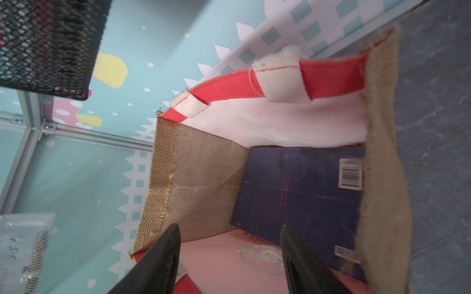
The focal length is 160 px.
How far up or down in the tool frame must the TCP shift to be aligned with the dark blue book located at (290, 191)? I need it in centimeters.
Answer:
Down 10.1 centimeters
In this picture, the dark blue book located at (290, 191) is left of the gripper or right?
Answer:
Right
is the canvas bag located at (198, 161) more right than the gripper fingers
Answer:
Nope
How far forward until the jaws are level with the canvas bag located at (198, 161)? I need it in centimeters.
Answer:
16.0 centimeters
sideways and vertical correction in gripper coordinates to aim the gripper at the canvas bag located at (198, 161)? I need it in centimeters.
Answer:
Left 5.4 centimeters, down 5.5 centimeters
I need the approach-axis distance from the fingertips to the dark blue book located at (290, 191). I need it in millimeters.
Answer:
148 millimeters
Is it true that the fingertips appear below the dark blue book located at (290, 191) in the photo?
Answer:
Yep
